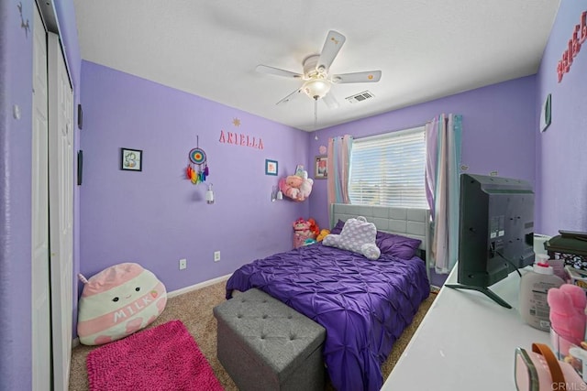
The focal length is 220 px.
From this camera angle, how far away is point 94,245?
1.99 meters

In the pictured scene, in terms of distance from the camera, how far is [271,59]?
1876 millimetres

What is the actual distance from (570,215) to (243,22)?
225cm

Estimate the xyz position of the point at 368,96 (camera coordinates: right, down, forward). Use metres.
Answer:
(0.88, -1.17, 2.55)

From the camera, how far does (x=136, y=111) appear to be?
7.21 feet

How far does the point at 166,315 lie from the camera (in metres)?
2.12

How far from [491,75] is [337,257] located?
7.59ft

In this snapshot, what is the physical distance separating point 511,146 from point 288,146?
2746 mm

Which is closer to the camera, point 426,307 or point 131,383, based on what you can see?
point 131,383

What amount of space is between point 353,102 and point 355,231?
63.3 inches

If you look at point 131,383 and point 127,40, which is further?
point 127,40

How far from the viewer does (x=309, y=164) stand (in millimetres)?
4023

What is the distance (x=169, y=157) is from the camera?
2430 millimetres

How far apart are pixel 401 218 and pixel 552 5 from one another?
6.75 feet

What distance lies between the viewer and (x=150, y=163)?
2314 mm

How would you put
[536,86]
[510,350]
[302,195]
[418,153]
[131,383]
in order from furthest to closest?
[302,195] > [418,153] > [536,86] > [131,383] > [510,350]

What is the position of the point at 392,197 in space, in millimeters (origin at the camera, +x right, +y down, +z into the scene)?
(1364, 25, 2998)

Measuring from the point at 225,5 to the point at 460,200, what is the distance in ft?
5.59

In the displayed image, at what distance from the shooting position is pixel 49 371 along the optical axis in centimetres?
95

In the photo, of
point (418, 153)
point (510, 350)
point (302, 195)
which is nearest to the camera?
point (510, 350)

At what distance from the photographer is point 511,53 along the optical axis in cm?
175

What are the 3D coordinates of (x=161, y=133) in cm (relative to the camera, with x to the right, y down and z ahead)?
(-144, -68, 237)

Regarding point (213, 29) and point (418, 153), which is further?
point (418, 153)
